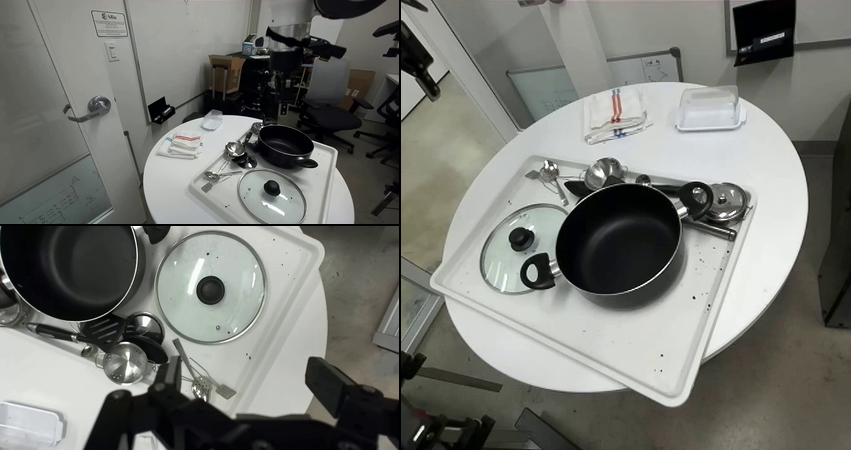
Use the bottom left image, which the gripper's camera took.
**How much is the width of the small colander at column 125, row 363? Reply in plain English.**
10.1 centimetres

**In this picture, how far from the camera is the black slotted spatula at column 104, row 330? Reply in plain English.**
Approximately 50.4 centimetres.

